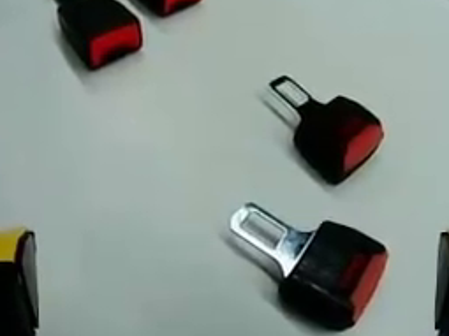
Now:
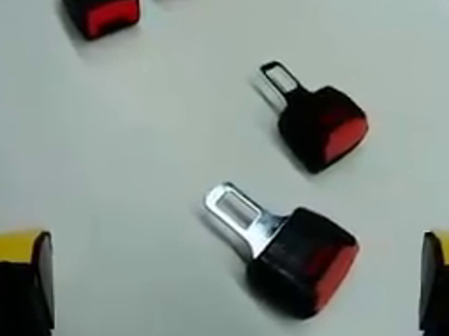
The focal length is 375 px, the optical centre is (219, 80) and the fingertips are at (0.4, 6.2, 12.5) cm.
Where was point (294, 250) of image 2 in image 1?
[326, 265]
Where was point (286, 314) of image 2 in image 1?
[320, 327]
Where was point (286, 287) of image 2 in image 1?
[320, 301]
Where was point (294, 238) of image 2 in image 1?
[324, 252]
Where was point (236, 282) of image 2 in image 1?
[267, 301]
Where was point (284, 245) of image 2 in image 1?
[314, 260]
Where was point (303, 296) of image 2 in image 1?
[339, 308]
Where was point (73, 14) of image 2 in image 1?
[74, 44]
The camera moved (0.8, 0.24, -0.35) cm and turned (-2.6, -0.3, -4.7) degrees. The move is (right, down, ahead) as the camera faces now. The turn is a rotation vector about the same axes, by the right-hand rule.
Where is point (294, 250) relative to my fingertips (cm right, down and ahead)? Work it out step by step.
In image 1: (326, 265)
Lens distortion: too large to triangulate
Depth ≈ 18.4 cm
Right of the camera ≈ 4.0 cm
Down from the camera ≈ 9.2 cm
From the fingertips = (right, down, depth) − fingertips = (4.0, 9.2, 18.4) − (0.4, 6.2, 12.5) = (3.6, 3.0, 5.9) cm
Between the fingers? no
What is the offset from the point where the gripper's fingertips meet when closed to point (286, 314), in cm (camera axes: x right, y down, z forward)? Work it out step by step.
In image 1: (320, 327)
Lens distortion: too large to triangulate
Depth ≈ 18.3 cm
Right of the camera ≈ 3.8 cm
Down from the camera ≈ 13.4 cm
From the fingertips = (right, down, depth) − fingertips = (3.8, 13.4, 18.3) − (0.4, 6.2, 12.5) = (3.4, 7.2, 5.8) cm
Between the fingers? no
